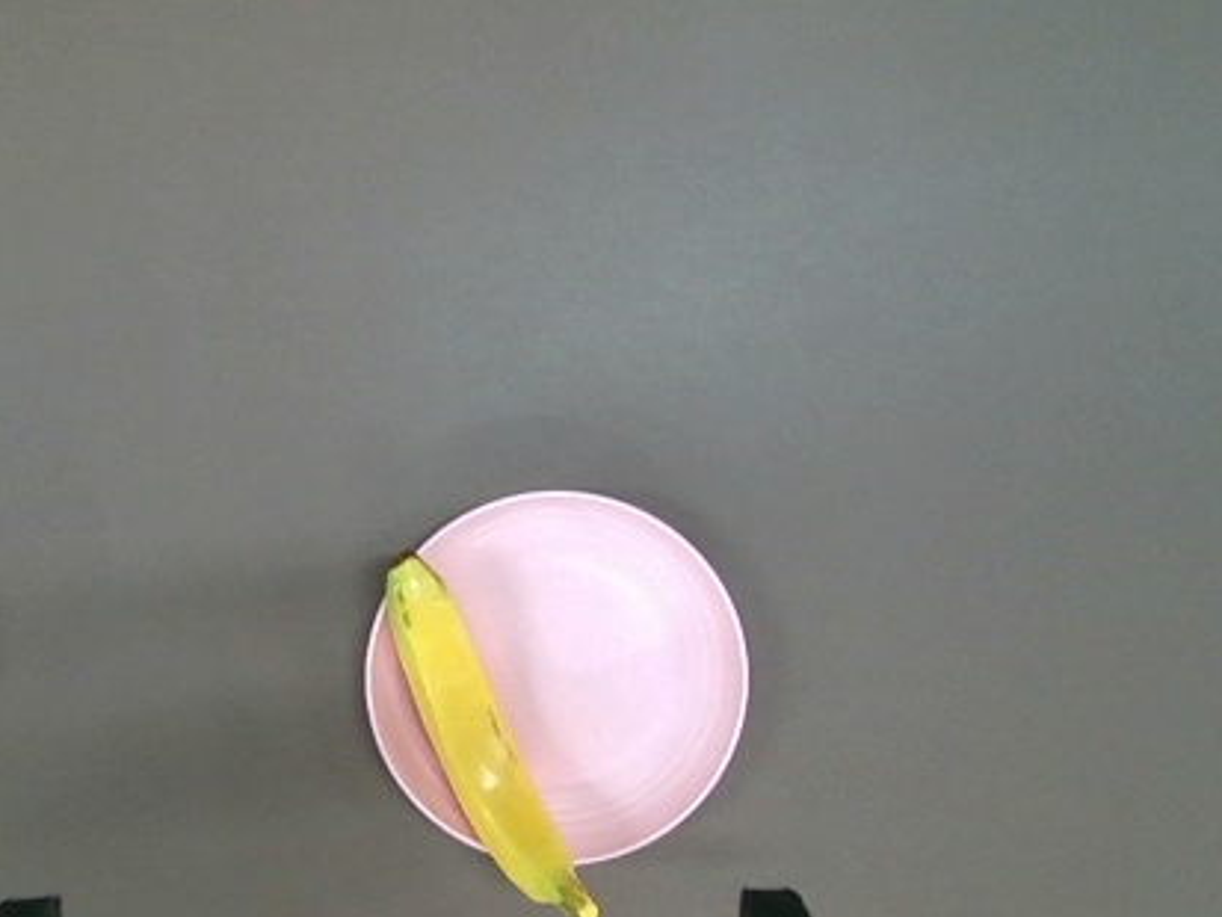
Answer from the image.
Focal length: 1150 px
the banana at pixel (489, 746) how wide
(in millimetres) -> Probably around 38mm.
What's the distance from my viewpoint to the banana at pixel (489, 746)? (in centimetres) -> Roughly 57.2cm.
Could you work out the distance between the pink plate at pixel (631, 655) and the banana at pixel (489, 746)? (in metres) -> Approximately 0.092m.
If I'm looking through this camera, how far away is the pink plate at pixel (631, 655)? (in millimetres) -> That's 604mm.
